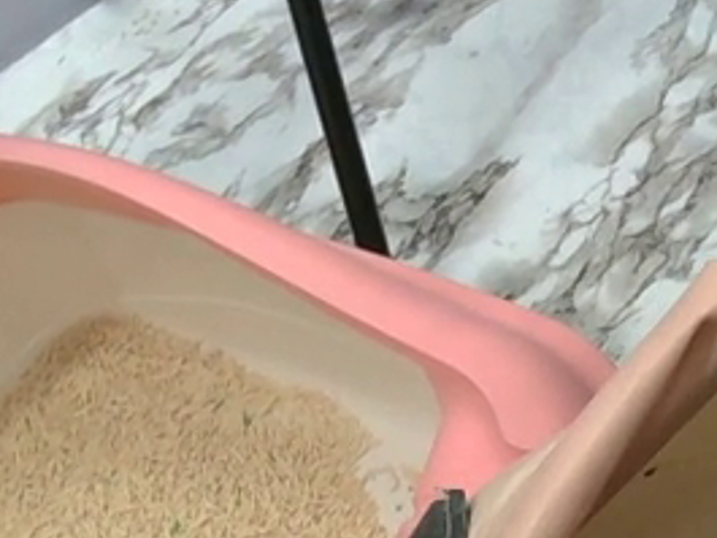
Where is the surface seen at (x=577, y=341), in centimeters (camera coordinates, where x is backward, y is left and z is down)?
(-31.9, -6.7, 2.2)

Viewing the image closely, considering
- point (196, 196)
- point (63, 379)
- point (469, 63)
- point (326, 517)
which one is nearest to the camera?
point (196, 196)

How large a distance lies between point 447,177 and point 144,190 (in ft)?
0.621

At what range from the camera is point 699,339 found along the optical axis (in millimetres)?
93

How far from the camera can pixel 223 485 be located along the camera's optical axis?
440 mm

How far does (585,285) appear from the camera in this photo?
44.2 cm

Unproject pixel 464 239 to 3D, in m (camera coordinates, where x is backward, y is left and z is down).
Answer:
(-0.482, -0.048, -0.013)

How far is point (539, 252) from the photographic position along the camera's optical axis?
1.512 ft

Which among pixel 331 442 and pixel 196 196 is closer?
pixel 196 196

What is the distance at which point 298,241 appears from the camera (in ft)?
1.143

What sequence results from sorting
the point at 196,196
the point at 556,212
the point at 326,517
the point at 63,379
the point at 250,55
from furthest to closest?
the point at 250,55, the point at 63,379, the point at 556,212, the point at 326,517, the point at 196,196

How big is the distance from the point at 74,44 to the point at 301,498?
38.9cm

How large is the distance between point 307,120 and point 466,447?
30.2 centimetres

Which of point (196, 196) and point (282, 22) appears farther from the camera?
point (282, 22)

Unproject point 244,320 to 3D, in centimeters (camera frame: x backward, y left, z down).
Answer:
(-48.6, 4.9, 2.4)

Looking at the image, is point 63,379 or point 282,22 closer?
point 63,379

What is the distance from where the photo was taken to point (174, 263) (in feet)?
1.565

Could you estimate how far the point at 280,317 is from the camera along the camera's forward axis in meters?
0.480

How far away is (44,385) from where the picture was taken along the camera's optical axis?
0.513 metres

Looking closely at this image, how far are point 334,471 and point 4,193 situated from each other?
166 millimetres

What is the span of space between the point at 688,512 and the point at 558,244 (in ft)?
1.065

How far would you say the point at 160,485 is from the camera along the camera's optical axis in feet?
1.478

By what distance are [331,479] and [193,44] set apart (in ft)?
1.060
